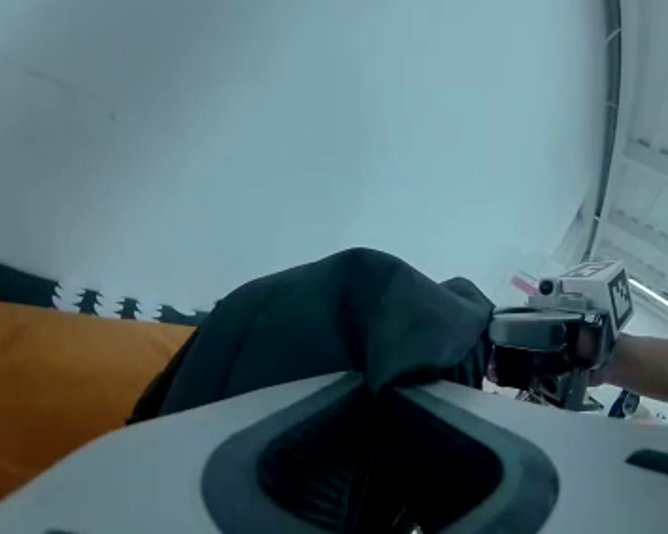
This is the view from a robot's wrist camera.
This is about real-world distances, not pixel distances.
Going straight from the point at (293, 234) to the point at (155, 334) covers 12.5 inches.
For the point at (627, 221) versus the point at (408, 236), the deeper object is the point at (627, 221).
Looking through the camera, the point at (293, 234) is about 23.4 inches away.
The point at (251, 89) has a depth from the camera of 15.6 inches.
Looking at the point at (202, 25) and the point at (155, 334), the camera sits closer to the point at (202, 25).
